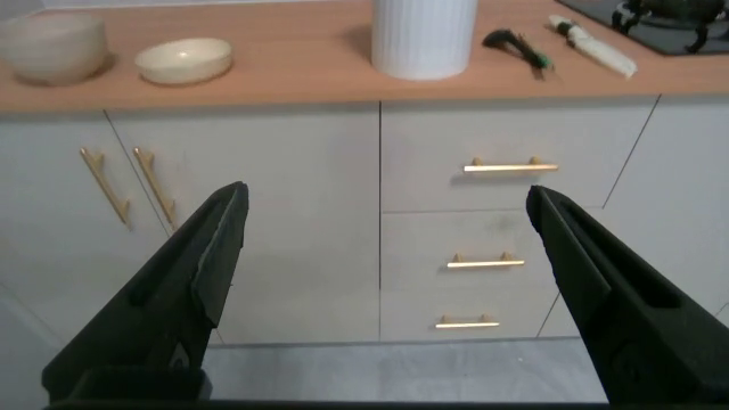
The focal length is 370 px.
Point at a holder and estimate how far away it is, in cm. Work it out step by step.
Location: (424, 33)
Edge pixels: (371, 40), (472, 40)
Apparent size = 472 - 371 = 101 px
Real size ~ 13.4 cm
Depth = focal length * real size / apparent size = 370 * 13.4 / 101 = 49.1 cm
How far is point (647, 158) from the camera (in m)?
0.585
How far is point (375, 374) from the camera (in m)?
0.957
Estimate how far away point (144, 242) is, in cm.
69.8
